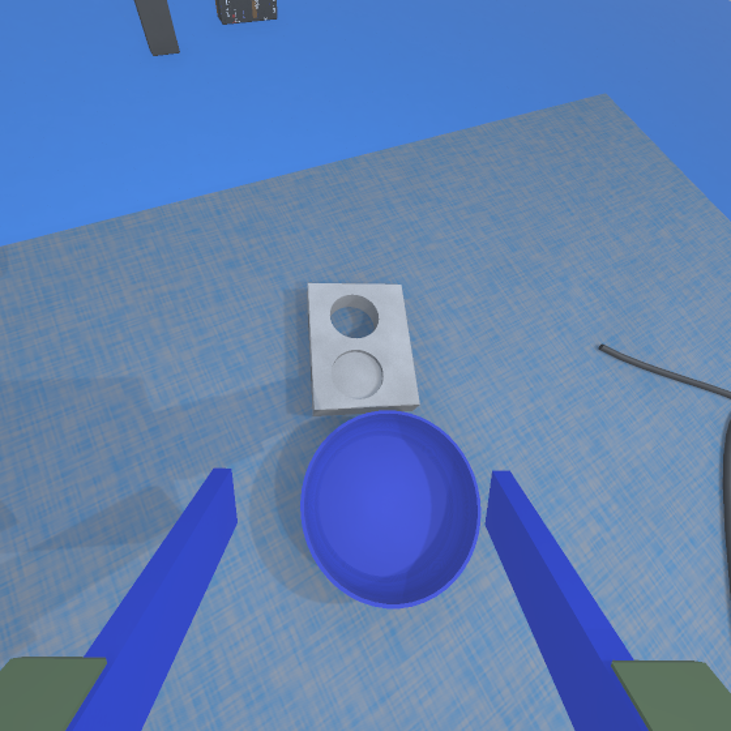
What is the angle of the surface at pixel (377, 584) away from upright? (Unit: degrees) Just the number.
36
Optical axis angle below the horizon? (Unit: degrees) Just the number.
66
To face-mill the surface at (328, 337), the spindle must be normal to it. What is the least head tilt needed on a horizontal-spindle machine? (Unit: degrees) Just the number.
90
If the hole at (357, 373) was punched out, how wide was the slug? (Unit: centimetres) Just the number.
3.4
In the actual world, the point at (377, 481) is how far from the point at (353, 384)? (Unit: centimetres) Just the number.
6.2
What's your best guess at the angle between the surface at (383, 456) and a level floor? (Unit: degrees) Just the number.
0
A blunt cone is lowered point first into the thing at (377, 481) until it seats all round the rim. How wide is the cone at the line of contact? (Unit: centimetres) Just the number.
9.7
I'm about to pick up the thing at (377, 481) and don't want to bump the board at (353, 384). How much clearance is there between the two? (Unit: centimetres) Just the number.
0.7
